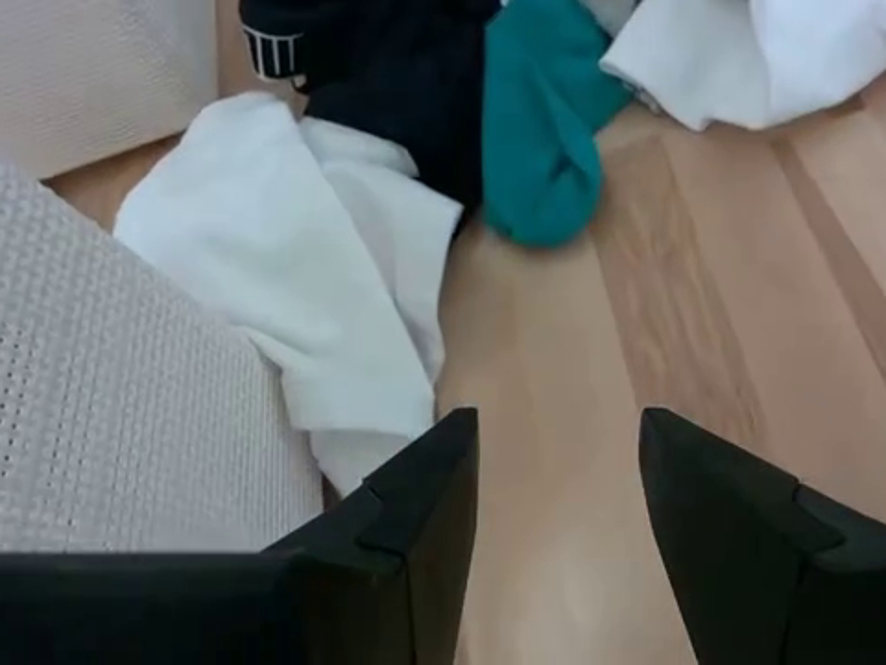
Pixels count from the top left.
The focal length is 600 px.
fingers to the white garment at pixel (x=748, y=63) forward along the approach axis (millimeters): 194
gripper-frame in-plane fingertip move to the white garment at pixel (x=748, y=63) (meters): 0.099 to the right; 0.080 up
